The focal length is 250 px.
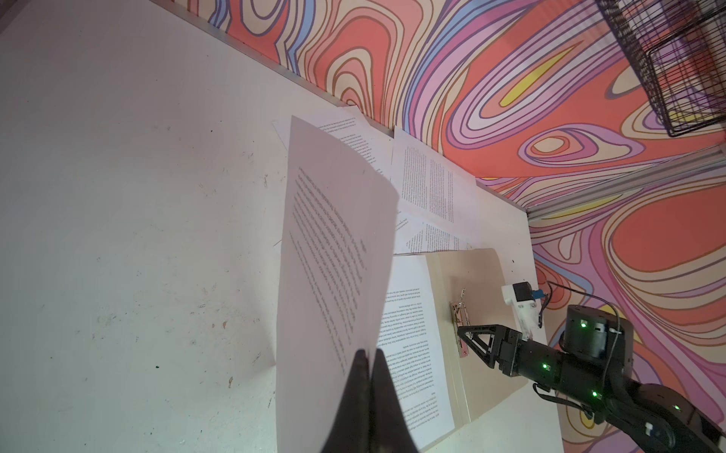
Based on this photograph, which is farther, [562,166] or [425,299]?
[562,166]

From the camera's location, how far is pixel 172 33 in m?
0.393

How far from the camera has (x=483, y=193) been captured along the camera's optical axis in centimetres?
73.7

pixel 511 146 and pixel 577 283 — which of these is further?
pixel 577 283

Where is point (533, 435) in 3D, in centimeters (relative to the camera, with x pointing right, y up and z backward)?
(38.1, -44.5, -56.7)

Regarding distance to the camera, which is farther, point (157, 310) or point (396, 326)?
point (396, 326)

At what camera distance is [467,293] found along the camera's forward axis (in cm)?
58.3

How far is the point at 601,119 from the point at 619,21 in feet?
0.687

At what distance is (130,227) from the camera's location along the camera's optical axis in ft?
0.987

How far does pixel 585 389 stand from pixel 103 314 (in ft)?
2.003

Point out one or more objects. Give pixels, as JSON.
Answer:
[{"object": "lifted printed sheet", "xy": [334, 235]}]

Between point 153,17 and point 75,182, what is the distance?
10.50 inches

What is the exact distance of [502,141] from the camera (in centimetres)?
63.3

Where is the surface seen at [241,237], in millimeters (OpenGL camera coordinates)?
(-175, -19, -362)

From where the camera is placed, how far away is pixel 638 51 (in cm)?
42.9

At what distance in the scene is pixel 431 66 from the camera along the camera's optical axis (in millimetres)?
487

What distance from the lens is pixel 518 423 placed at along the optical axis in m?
0.552

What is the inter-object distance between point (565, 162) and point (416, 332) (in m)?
0.587
